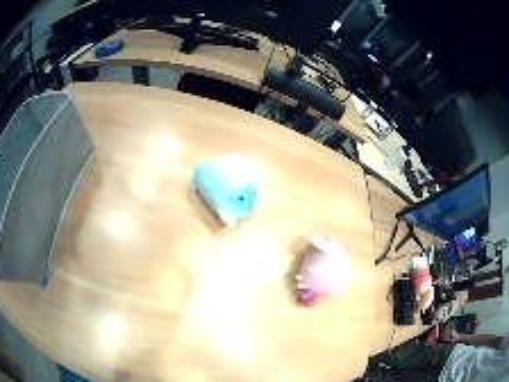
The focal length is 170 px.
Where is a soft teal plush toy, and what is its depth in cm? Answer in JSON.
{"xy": [226, 180], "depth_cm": 28.1}
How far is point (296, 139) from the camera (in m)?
0.506
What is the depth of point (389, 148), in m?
0.891
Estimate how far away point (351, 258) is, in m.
0.434
